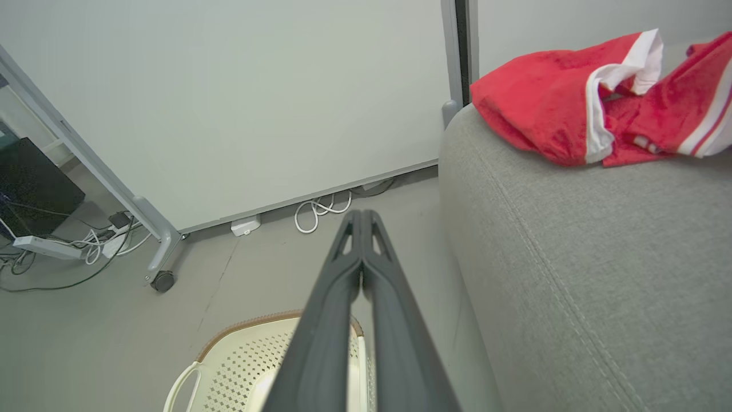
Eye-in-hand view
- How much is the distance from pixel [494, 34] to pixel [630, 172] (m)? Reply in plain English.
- The real-world distance between pixel [494, 34] and pixel [630, 172] is approximately 0.529m.
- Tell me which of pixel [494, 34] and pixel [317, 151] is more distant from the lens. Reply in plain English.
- Between pixel [317, 151] and pixel [494, 34], the one that lies farther from the camera is pixel [317, 151].
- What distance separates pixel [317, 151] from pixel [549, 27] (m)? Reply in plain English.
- Pixel [317, 151] and pixel [549, 27] sit about 0.624m from each other.
